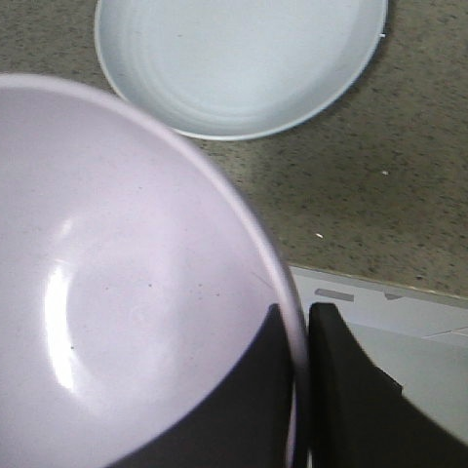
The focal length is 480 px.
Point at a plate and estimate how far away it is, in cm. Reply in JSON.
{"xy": [236, 58], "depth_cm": 38.1}
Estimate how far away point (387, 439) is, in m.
0.07
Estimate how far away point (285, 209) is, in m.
0.35
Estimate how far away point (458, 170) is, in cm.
34.2
